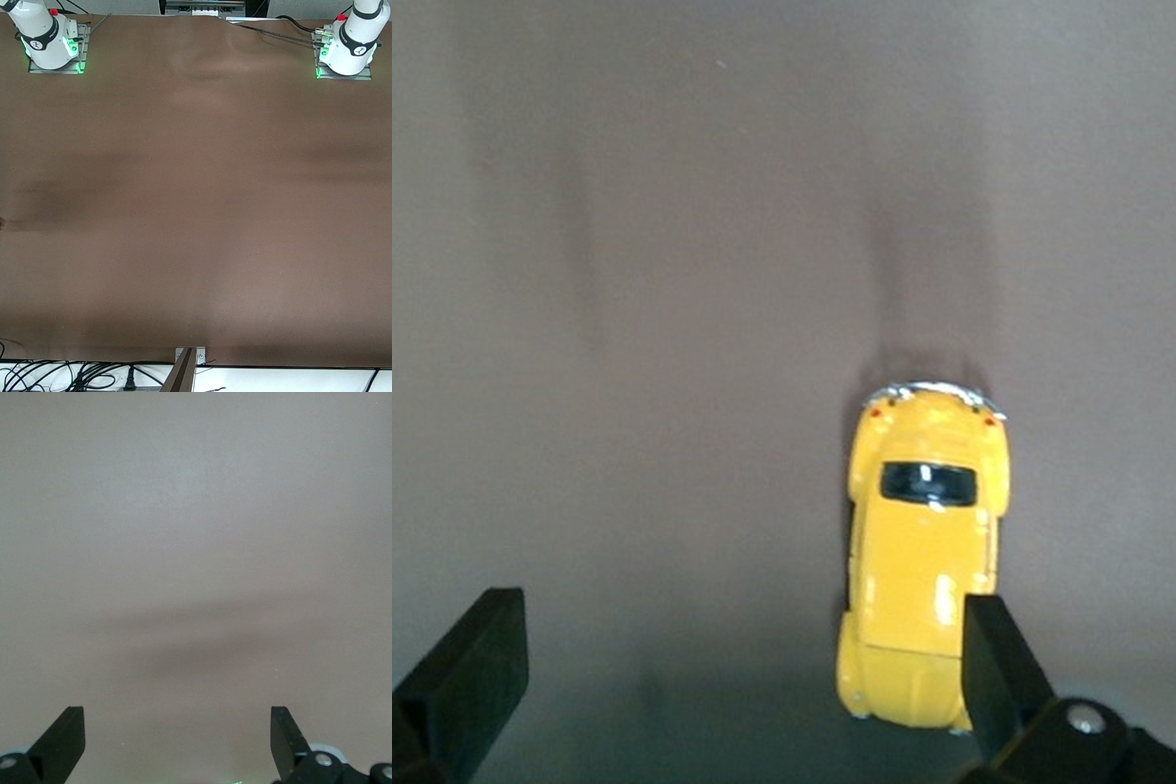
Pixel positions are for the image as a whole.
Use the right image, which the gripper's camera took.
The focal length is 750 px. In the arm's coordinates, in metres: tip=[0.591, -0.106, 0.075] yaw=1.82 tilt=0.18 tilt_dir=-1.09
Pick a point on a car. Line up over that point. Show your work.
Car: at (921, 559)
Where the gripper would land: (807, 486)
Offset right in the picture: about 0.037 m
Offset up in the picture: about -0.008 m
Picture right, in the arm's axes = (cos(yaw), sin(yaw)) = (cos(1.82), sin(1.82)) = (-0.247, 0.969)
Picture up, in the arm's axes = (-sin(yaw), cos(yaw)) = (-0.969, -0.247)
Move = offset right * picture right + offset up * picture up = 0.037 * (-0.247, 0.969) + (-0.008) * (-0.969, -0.247) = (-0.001, 0.038) m
Target = tip + move = (0.591, -0.106) + (-0.001, 0.038) = (0.590, -0.068) m
Distance to move = sqrt((-0.001)^2 + 0.038^2) = 0.038 m
Lined up to begin with (within 0.02 m)? 0.038 >= 0.02, so no
